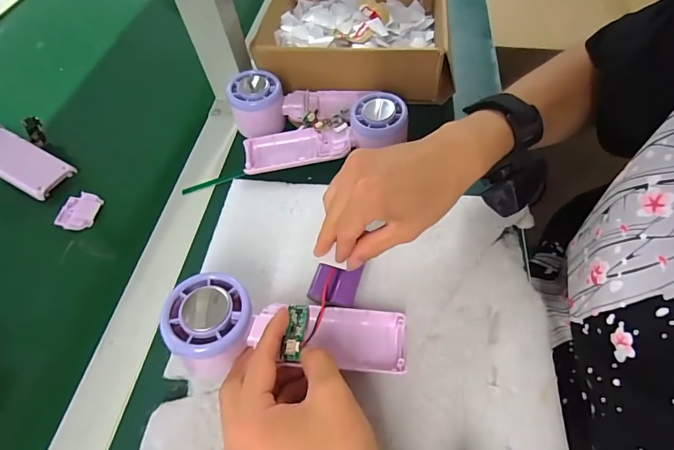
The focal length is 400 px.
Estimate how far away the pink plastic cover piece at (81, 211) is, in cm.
39.1
